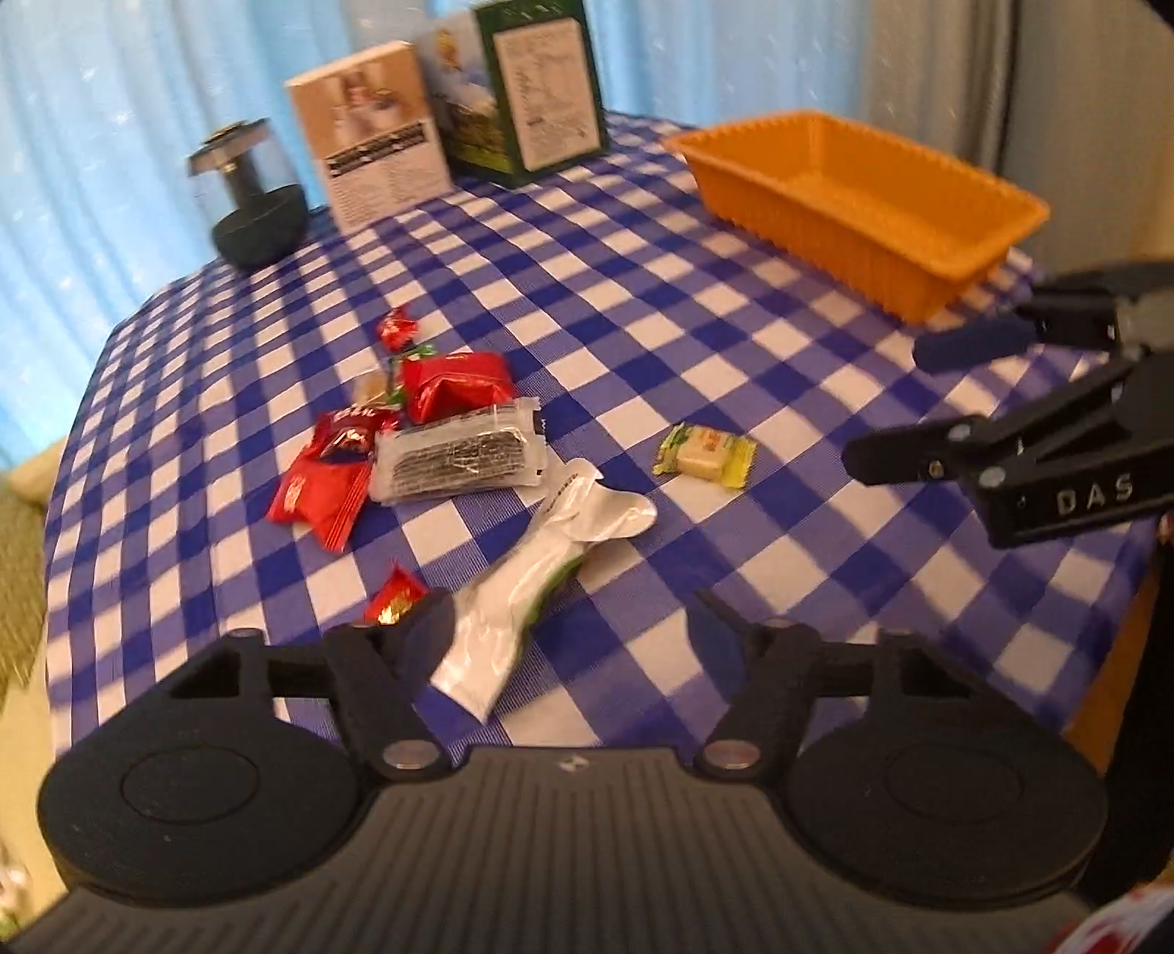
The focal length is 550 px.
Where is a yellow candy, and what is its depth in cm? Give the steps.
Position in the image: (705, 457)
Opposite edges: (659, 446), (752, 465)
Span in the image = sqrt((752 - 659)**2 + (465 - 446)**2) = 95 px
Real span ~ 4.4 cm
Distance = focal length * real span / span in the image = 550 * 4.4 / 95 = 25.5 cm
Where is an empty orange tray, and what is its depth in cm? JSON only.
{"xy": [859, 199], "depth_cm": 41.6}
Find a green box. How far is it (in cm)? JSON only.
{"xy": [540, 89], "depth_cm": 44.3}
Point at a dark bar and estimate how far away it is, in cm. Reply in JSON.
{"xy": [459, 459], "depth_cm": 25.3}
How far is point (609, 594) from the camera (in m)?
0.215
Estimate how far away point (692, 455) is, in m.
0.243
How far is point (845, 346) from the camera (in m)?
0.289
